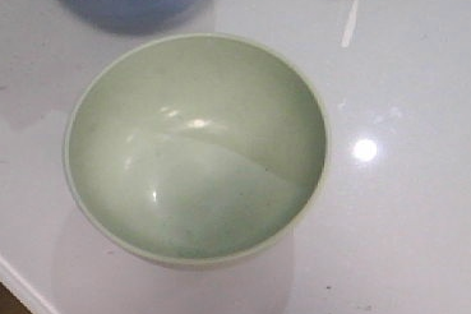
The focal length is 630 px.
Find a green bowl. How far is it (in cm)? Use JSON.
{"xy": [195, 141], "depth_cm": 36.7}
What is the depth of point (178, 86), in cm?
35.2
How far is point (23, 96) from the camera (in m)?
0.40
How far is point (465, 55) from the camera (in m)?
0.41
